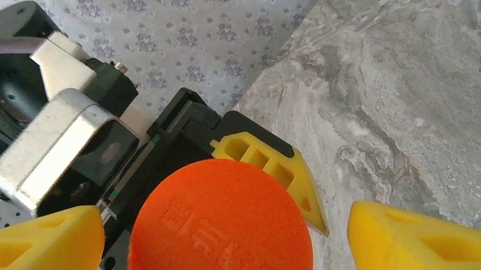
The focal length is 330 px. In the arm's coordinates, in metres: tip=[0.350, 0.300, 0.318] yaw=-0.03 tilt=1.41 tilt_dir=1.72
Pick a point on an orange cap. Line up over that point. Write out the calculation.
Orange cap: pixel (219, 231)
Where the gripper would land: (225, 219)
Error right in the picture ~ -0.001 m
Error up in the picture ~ -0.004 m
Picture right, in the arm's axes = (cos(yaw), sin(yaw)) = (cos(-0.03), sin(-0.03)) = (1.000, -0.030)
Picture up, in the arm's axes = (-sin(yaw), cos(yaw)) = (0.030, 1.000)
Move = error right * picture right + error up * picture up = -0.001 * (1.000, -0.030) + (-0.004) * (0.030, 1.000) = (-0.001, -0.004) m
New position = tip + move = (0.350, 0.300) + (-0.001, -0.004) = (0.349, 0.296) m
Distance to move = sqrt((-0.001)**2 + (-0.004)**2) = 0.004 m
Lined up before moving (within 0.02 m)? 0.004 < 0.02, so yes
